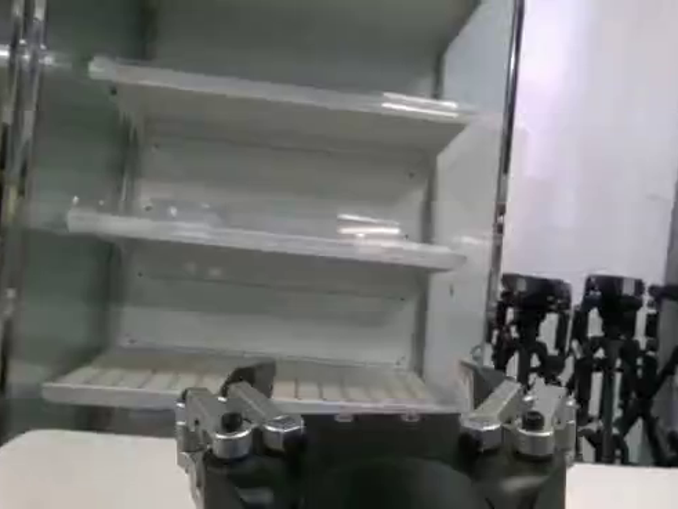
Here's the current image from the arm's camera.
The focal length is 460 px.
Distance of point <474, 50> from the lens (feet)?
3.9
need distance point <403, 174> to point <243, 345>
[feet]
2.4
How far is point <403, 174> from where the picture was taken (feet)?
4.8
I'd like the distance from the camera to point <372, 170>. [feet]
4.7
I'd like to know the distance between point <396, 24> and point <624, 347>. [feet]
3.8
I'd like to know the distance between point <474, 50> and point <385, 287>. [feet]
2.3
